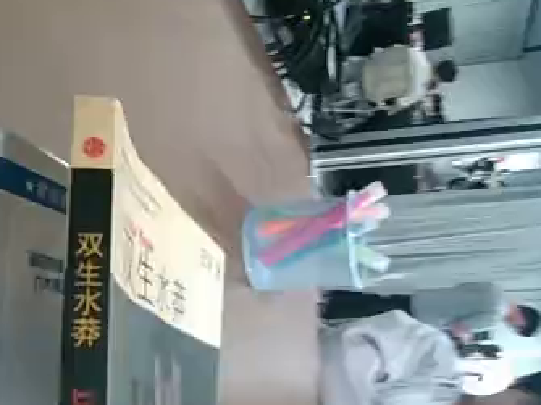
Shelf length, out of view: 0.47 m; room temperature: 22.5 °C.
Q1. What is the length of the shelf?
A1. 0.47 m

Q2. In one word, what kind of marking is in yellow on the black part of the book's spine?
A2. Characters

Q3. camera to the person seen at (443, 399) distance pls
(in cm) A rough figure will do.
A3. about 124 cm

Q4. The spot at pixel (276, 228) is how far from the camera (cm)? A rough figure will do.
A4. about 56 cm

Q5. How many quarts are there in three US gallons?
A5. There are 12 quarts in three US gallons.

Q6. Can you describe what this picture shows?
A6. A sideways view of a desk with books and a clear cup of colorful markers or sticks, with people in an office-like room in the background.

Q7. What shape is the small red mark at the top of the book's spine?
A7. Round, like a circle

